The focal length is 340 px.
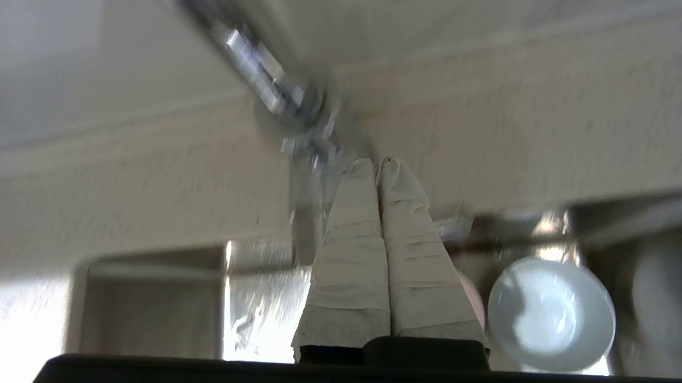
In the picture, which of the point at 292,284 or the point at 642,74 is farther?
the point at 292,284

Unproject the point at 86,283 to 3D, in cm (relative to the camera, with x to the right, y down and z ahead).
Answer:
(-24.0, 8.5, 31.7)

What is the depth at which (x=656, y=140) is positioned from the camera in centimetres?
23.0

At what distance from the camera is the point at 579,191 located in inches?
9.31

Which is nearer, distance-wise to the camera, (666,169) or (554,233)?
(666,169)

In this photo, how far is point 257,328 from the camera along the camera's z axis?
47.5cm

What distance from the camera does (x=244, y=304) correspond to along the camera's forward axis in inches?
19.14

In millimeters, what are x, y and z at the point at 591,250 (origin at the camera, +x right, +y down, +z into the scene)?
(276, 64, 377)

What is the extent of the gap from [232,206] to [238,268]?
0.768ft

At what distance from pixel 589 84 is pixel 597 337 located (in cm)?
28.0

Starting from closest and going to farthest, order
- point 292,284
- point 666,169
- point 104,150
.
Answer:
point 666,169
point 104,150
point 292,284

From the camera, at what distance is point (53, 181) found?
333 mm

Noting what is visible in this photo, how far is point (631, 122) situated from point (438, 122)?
0.13m

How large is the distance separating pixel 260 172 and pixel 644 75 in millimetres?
294

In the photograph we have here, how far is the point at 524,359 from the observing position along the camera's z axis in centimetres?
39.0

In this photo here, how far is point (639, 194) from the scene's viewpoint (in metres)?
0.23

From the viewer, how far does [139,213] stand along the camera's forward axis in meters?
0.31

